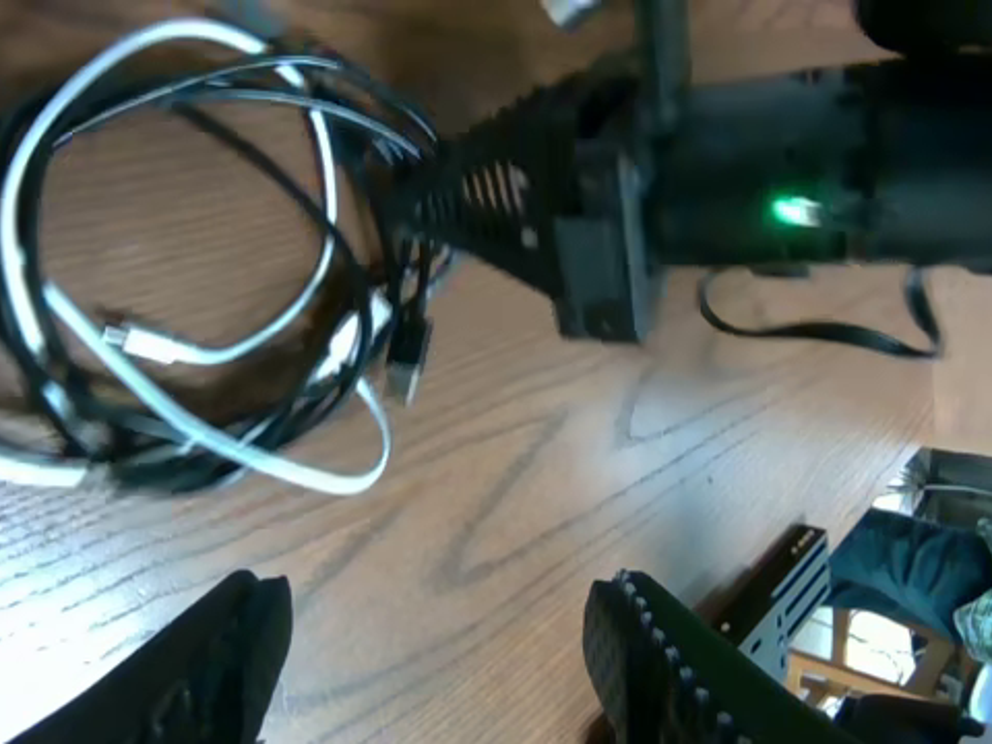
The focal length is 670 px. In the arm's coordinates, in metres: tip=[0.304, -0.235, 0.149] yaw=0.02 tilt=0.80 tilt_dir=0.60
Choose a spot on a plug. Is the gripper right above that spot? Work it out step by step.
Plug: pixel (406, 358)
Spot straight below the gripper: (116, 456)
Offset right in the picture ≈ 0.110 m
Offset up in the picture ≈ 0.030 m
Picture right, in the arm's axes = (cos(yaw), sin(yaw)) = (cos(0.02), sin(0.02)) = (1.000, 0.020)
Picture up, in the arm's axes = (-sin(yaw), cos(yaw)) = (-0.020, 1.000)
Move = offset right * picture right + offset up * picture up = 0.110 * (1.000, 0.020) + 0.030 * (-0.020, 1.000) = (0.109, 0.032) m
Target = tip + move = (0.304, -0.235) + (0.109, 0.032) = (0.413, -0.203) m
Length of the move = sqrt(0.109^2 + 0.032^2) = 0.114 m
Lined up (within 0.02 m)? 0.114 >= 0.02, so no
